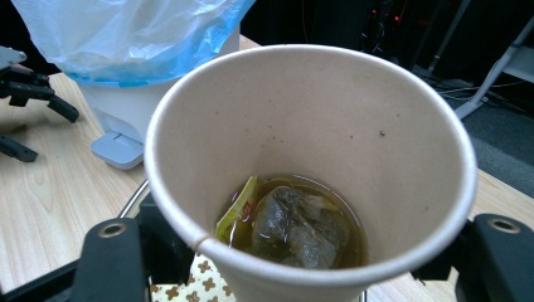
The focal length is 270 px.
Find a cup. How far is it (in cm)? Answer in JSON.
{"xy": [314, 111], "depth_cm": 11.7}
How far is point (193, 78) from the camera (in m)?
0.081
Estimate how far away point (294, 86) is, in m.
0.108
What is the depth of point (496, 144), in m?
1.451
